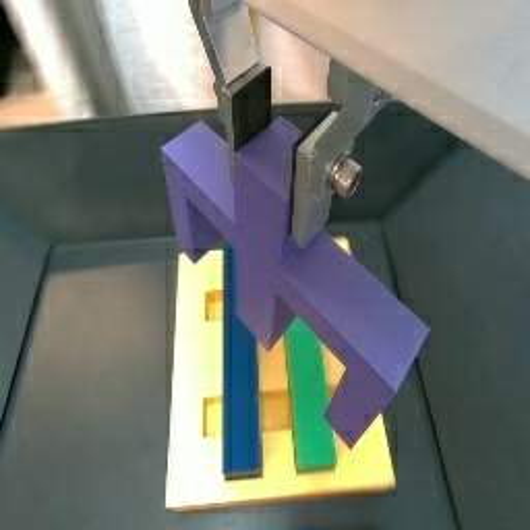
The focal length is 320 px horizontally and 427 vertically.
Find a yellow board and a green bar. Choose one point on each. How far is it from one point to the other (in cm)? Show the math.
Yellow board: pixel (195, 481), depth: about 32.3 cm
Green bar: pixel (313, 437), depth: about 31.4 cm
Gap across the image: about 12.3 cm
Depth gap = 32.3 - 31.4 = 0.9 cm
Total distance = sqrt(gap across the image^2 + depth gap^2) = sqrt(12.3^2 + 0.9^2) = 12.3 cm
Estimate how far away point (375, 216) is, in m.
0.515
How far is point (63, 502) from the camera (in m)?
0.364
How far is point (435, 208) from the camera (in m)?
0.447
